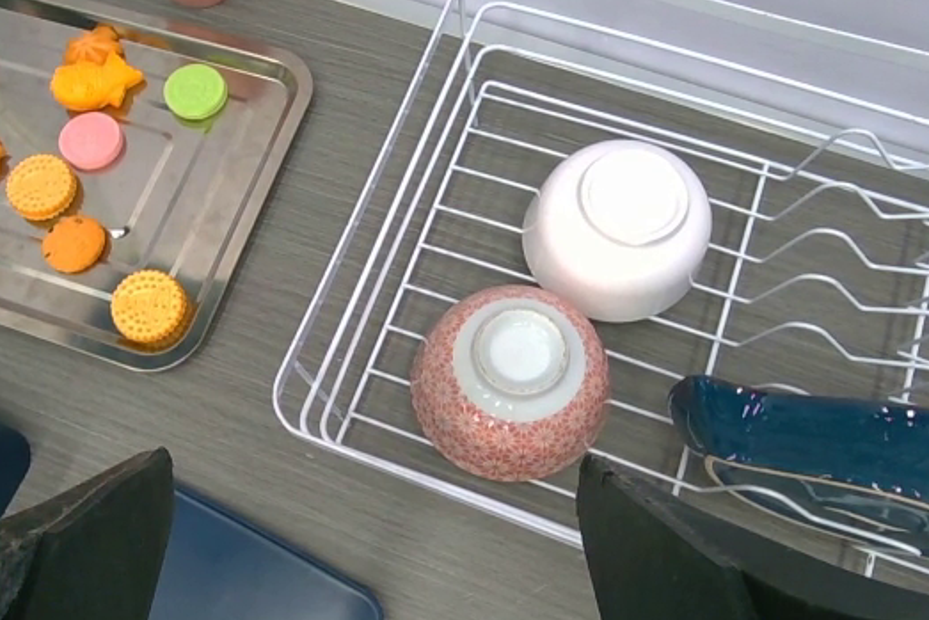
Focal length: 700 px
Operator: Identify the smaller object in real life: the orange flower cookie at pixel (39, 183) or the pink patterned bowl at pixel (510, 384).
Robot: orange flower cookie
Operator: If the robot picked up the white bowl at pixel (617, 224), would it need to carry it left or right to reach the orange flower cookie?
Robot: left
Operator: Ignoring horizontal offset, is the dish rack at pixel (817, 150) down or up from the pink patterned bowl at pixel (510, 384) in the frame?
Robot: up
